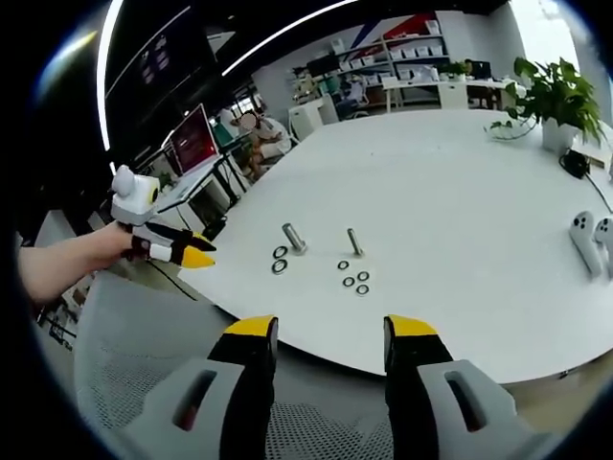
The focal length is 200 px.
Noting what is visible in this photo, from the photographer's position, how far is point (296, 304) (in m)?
0.314

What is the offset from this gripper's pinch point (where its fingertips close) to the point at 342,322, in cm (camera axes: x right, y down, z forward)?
(1.9, 7.6, 13.5)

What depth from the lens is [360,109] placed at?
4425mm

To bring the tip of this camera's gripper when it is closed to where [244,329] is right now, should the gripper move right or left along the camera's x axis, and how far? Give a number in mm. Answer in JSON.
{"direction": "left", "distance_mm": 51}

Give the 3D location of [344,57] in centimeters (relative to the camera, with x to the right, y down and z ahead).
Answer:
(68.0, -503.5, 430.5)

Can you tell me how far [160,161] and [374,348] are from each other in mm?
5440

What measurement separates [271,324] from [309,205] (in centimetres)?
44.6

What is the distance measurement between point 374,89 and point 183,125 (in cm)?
543.6

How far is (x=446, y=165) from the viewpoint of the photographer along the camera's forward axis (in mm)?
444

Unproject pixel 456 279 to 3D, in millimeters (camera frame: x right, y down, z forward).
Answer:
(196, 72, 239)

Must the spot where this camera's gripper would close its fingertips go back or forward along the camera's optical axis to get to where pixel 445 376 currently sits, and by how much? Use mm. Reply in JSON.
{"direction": "back", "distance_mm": 80}

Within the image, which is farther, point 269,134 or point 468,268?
point 269,134

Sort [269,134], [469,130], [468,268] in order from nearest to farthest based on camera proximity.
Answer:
[468,268], [469,130], [269,134]

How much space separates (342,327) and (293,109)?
4012 mm

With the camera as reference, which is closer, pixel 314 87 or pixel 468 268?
pixel 468 268

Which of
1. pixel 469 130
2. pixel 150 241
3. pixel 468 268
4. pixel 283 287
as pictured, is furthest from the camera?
pixel 469 130

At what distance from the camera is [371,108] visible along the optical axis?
4.589 metres

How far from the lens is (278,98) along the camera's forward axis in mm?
4884

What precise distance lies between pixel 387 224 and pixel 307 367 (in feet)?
0.933

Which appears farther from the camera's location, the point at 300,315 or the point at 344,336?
the point at 300,315

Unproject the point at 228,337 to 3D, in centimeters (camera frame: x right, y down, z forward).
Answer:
(-4.5, 5.3, 8.1)

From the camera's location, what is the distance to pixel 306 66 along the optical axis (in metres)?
3.395

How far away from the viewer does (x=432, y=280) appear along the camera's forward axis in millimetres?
256

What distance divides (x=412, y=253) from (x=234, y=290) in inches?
14.01

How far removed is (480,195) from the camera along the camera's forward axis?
1.072 ft

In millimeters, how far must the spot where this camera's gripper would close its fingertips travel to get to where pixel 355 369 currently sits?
145

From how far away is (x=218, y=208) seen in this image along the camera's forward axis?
239.6 centimetres
